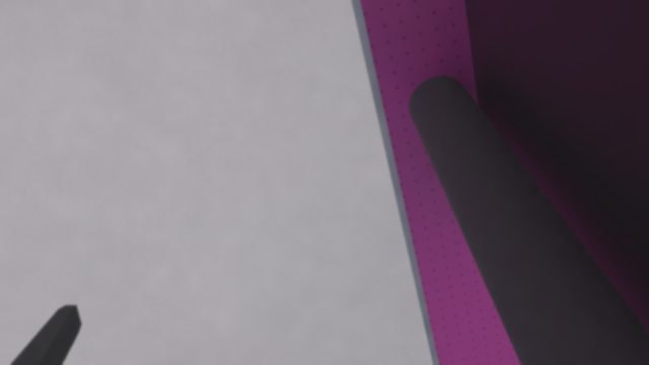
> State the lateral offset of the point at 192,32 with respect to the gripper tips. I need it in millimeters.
Left: 40 millimeters.
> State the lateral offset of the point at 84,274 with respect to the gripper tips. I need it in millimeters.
Left: 77 millimeters.
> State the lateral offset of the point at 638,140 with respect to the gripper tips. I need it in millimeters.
Right: 200 millimeters.
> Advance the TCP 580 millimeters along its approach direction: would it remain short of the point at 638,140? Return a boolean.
False
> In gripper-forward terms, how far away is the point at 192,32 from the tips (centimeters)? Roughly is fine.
5 centimeters.
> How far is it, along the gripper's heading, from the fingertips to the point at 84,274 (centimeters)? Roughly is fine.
5 centimeters.
